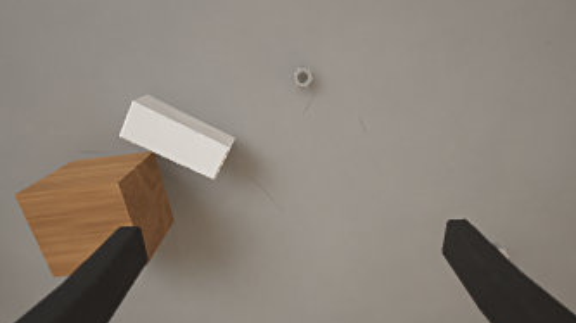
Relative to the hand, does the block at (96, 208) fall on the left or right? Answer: left
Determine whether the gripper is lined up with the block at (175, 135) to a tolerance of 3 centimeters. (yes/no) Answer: no
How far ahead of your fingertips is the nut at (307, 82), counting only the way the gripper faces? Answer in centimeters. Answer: roughly 11.9 centimeters
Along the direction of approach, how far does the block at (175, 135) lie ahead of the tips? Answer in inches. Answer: roughly 3.9 inches
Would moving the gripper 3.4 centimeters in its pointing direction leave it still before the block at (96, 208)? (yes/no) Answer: yes
